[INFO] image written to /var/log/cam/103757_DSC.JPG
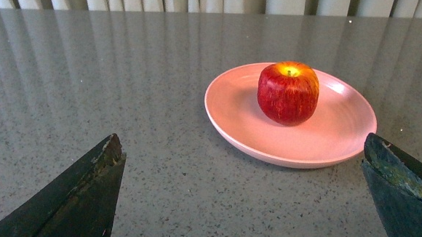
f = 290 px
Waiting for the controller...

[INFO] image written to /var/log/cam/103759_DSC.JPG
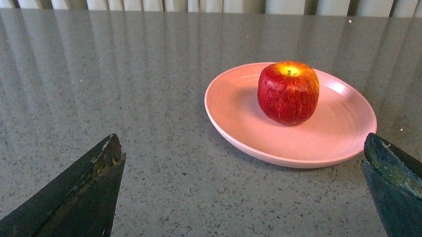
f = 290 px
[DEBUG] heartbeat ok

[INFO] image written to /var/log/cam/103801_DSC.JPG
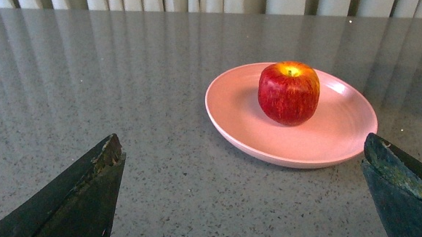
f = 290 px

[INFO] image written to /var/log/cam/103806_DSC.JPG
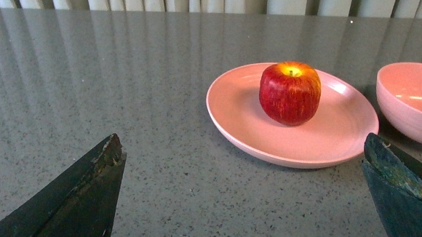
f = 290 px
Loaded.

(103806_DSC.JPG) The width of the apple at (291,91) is 6.5 centimeters.
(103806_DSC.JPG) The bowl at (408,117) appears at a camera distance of 28.9 centimeters.
